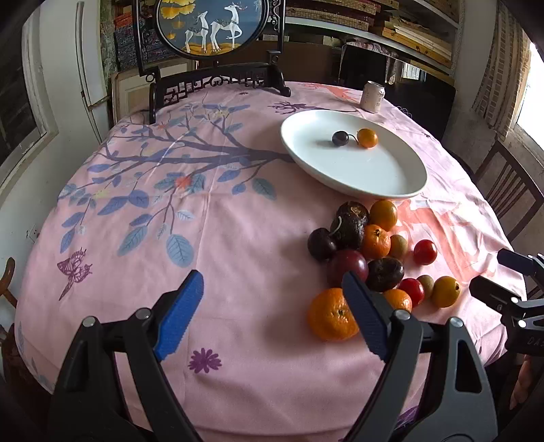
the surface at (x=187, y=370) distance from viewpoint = 4.8 inches
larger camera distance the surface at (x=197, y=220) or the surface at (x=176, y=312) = the surface at (x=197, y=220)
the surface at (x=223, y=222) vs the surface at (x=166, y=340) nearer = the surface at (x=166, y=340)
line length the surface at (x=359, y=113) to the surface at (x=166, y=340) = 23.4 inches
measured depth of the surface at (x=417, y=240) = 8.7 inches
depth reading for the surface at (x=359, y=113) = 18.8 inches
